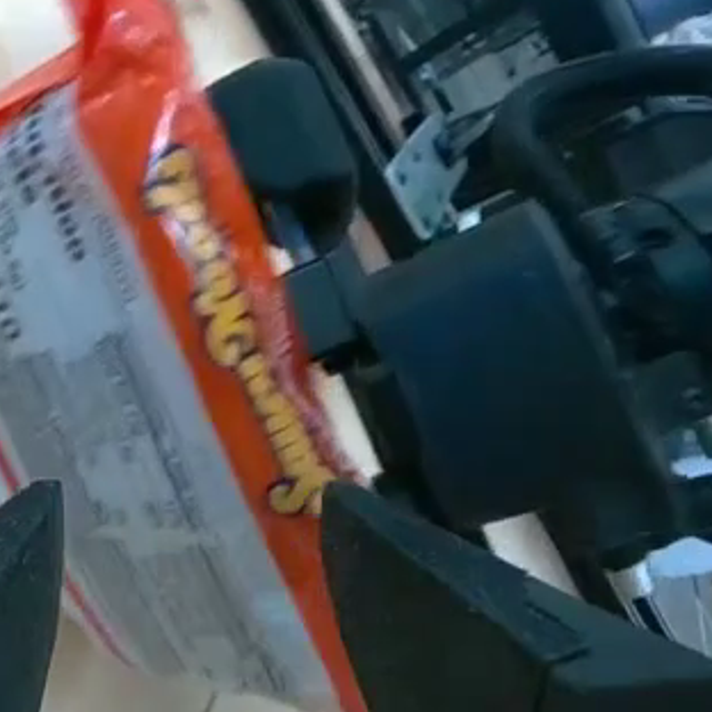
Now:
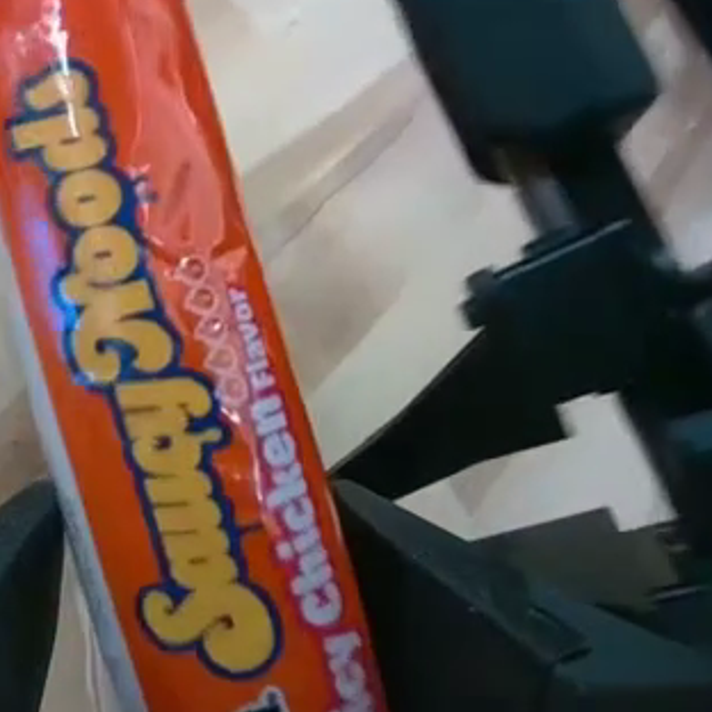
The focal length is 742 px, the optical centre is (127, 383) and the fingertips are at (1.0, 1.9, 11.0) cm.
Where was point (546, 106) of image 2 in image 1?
[289, 176]
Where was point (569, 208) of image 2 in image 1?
[311, 248]
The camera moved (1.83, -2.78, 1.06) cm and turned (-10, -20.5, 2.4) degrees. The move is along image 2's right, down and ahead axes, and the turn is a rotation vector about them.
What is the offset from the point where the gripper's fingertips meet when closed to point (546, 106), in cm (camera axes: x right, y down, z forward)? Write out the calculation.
In image 1: (289, 176)
Lens distortion: small
Corrected for the turn = (289, 176) rotated by (10, 20.5, -2.4) degrees = (618, -38)
Shift in y = -38 - 106 = -144 px
Pixels from centre = -38 - 383 = -421 px
Depth = (focal length * move down - pixels from centre * move ahead) / shift = (742 * (-2.78) - (-421) * 1.06) / (-144) = (-2062.76 - (-446.26)) / (-144) = -1616.5 / (-144) = 11.2 cm
Right of the camera = (x - centre x) * depth / focal length = (546 - 127) * 11.2 / 742 = 6.3 cm
Down from the camera = (y - centre y) * depth / focal length = (106 - 383) * 11.2 / 742 = -4.2 cm
From the fingertips = (right, down, depth) - fingertips = (6.3, -4.2, 11.2) - (1.0, 1.9, 11.0) = (5.3, -6.1, 0.2) cm
Would the fingertips close on that exact spot? no
